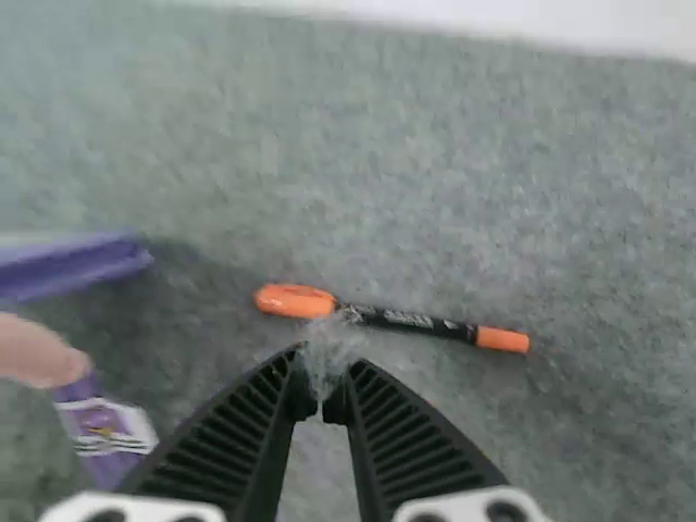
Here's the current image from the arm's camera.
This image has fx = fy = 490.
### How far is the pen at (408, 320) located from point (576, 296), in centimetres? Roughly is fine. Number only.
9

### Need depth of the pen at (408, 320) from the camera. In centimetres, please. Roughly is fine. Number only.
26

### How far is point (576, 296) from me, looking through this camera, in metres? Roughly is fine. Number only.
0.27

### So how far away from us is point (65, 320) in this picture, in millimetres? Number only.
266

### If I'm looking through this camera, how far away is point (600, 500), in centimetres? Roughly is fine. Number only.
23

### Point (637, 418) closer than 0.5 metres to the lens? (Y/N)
Y.

